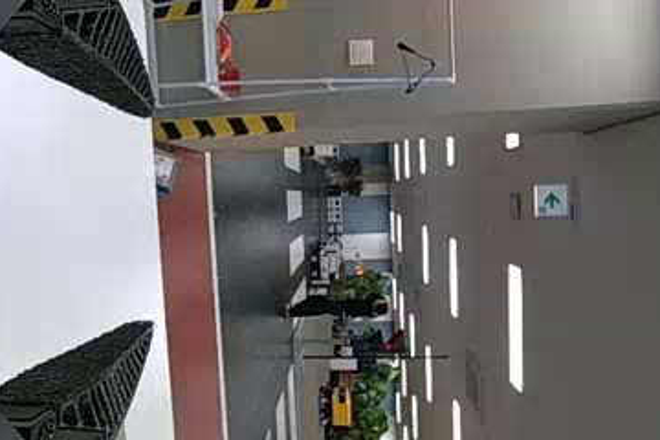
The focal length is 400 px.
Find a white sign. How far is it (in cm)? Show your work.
Location: (550, 195)
Edges: (534, 200), (569, 200)
Size in the image = 569 − 534 = 35 px
Actual size ≈ 24.3 cm
Depth = focal length × actual size / size in the image = 400 × 24.3 / 35 = 277.7 cm
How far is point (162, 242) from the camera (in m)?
2.329
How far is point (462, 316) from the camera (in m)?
6.044
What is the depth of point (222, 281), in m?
3.398
